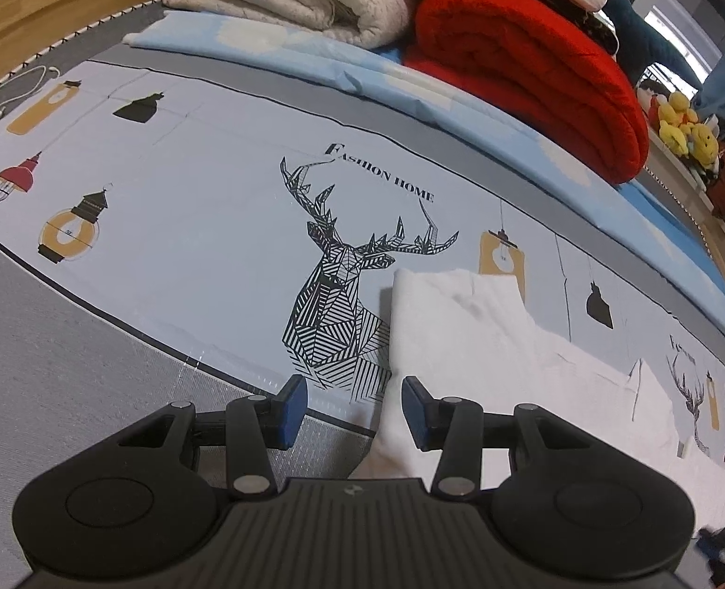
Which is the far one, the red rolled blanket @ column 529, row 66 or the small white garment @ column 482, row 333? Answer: the red rolled blanket
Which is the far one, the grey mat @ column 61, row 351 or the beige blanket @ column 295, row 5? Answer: the beige blanket
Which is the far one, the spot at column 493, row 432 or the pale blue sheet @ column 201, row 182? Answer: the pale blue sheet @ column 201, row 182
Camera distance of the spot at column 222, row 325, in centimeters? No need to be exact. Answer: 22 cm
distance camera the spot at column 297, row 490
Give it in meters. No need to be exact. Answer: 0.06 m
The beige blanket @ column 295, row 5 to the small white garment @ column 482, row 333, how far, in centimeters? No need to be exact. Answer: 63 cm
